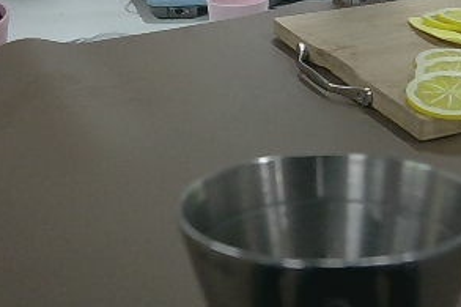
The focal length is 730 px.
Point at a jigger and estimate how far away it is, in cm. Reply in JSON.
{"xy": [378, 227], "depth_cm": 19.1}
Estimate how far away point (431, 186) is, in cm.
19.0
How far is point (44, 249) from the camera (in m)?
0.375
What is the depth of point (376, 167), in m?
0.201
